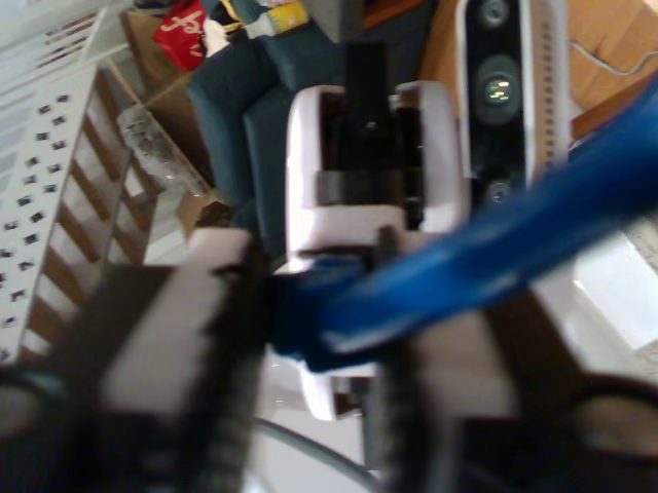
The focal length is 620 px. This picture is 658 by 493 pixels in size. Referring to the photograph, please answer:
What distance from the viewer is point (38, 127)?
2.483 m

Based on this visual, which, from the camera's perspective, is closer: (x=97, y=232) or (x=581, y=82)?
(x=581, y=82)

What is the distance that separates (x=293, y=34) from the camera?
1756 mm

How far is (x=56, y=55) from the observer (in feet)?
8.388

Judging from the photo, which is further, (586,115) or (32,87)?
(32,87)

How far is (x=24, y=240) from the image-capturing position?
2.371m

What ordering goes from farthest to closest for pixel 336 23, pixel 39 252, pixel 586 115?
1. pixel 39 252
2. pixel 336 23
3. pixel 586 115

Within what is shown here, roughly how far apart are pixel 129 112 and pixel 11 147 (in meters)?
0.466

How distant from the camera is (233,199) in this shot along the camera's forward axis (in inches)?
83.46

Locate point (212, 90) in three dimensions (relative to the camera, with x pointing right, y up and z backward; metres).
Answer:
(-0.348, 0.430, -1.760)

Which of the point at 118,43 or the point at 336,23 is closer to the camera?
the point at 336,23

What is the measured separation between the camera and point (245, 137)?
188.2 cm

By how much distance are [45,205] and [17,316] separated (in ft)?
1.428

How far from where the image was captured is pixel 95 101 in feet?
8.575

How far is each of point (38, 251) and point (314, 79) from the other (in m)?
1.291

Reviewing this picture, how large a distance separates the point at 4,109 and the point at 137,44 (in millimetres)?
581

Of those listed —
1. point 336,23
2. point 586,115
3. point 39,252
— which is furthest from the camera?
point 39,252

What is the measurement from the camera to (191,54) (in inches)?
95.70

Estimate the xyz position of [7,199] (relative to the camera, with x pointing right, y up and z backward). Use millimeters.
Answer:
(-1245, 169, -2390)

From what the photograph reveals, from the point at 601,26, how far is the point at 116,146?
2.093 m

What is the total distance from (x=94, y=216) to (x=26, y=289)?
585mm

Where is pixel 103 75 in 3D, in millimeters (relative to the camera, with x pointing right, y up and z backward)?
(-971, 704, -2627)

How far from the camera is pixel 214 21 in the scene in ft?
6.140
